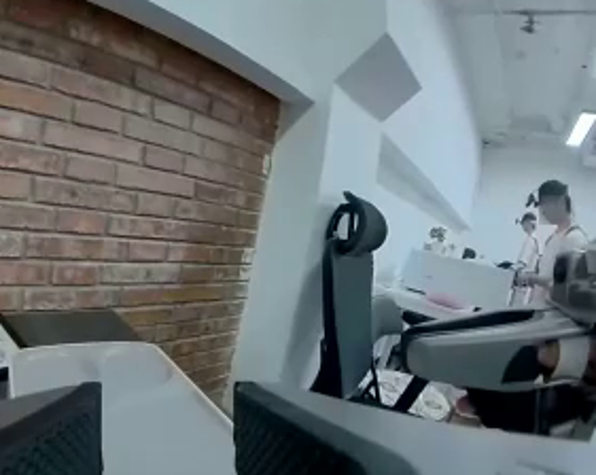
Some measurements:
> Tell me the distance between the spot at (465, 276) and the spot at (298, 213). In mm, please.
About 1347 mm.
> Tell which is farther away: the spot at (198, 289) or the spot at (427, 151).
The spot at (427, 151).
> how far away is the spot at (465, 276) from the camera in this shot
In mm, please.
About 1892 mm.
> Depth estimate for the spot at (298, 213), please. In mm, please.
About 991 mm.
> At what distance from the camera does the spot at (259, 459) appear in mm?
About 82 mm.
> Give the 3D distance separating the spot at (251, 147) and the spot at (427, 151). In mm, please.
About 1491 mm.
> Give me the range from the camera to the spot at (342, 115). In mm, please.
About 1014 mm.
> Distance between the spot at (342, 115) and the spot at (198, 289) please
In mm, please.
About 690 mm.
